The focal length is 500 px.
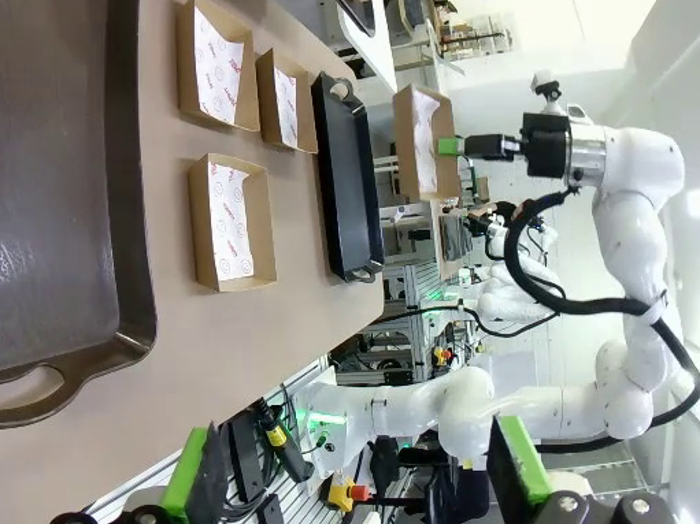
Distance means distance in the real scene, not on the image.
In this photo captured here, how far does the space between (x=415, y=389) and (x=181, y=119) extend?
0.750 metres

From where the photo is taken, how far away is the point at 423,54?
12.476ft

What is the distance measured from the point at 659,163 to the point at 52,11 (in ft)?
2.295

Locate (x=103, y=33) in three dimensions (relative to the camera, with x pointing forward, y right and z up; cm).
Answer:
(37.3, -22.0, 20.5)

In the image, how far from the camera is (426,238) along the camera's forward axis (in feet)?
8.962

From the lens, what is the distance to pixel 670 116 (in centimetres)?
272.8

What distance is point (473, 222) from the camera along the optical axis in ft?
8.851

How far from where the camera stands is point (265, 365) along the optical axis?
61.5 centimetres

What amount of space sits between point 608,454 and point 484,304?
2.639 metres

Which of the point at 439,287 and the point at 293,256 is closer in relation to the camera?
the point at 293,256

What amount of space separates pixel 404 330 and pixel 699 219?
1.964 m

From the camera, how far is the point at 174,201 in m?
0.475

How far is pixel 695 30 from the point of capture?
2101 millimetres

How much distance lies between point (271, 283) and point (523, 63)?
12.826ft

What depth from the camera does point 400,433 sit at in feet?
3.321

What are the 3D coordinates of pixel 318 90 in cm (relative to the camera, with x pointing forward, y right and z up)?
(87.3, -5.8, 31.4)

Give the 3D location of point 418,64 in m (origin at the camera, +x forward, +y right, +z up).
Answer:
(3.862, 0.564, 1.630)

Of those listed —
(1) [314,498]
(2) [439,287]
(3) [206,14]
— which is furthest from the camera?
(2) [439,287]

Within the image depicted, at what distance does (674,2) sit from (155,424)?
3.310 meters

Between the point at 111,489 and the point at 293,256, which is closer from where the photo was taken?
the point at 111,489

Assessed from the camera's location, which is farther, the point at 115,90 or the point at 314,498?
the point at 314,498

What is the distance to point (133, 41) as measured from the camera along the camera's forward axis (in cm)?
38.1

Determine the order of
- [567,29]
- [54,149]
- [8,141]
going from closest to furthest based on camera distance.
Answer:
[8,141] → [54,149] → [567,29]
